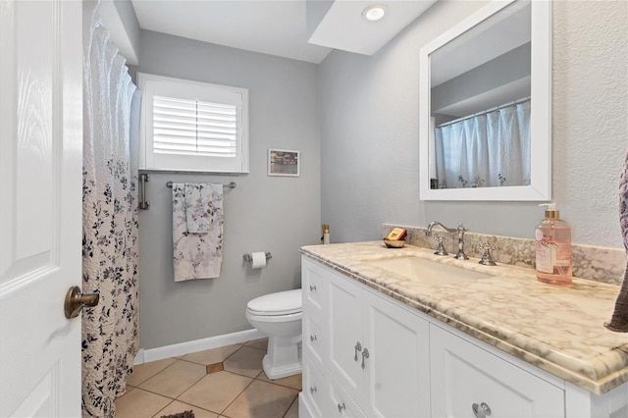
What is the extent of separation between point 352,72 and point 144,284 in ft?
7.28

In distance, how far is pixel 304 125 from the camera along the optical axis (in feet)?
8.58

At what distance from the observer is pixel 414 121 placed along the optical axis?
155 centimetres

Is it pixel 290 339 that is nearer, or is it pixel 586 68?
pixel 586 68

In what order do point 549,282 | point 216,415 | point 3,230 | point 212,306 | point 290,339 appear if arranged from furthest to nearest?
point 212,306 → point 290,339 → point 216,415 → point 549,282 → point 3,230

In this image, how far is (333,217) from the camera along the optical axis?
2.45 metres

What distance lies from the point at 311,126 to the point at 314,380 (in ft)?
6.69

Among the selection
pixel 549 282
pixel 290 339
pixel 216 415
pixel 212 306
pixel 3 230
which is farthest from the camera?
pixel 212 306

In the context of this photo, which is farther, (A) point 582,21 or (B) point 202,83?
(B) point 202,83

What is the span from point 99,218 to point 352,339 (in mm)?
1229

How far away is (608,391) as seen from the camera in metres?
0.43

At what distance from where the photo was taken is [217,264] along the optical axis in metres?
2.23

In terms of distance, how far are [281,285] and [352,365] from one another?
1.53m

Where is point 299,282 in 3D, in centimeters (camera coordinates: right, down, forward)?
(-13, 66, 258)

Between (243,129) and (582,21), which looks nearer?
(582,21)

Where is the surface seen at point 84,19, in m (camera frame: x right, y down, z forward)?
(-0.92, -0.76, 1.14)

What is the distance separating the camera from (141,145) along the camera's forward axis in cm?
208

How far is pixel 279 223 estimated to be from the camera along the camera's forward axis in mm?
2523

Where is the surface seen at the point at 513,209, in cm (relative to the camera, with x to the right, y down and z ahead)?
(77, 0, 109)

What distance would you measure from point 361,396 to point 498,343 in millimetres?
646

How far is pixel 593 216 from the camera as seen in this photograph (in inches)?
34.0

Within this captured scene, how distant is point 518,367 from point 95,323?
1509mm

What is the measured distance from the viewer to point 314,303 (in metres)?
1.39
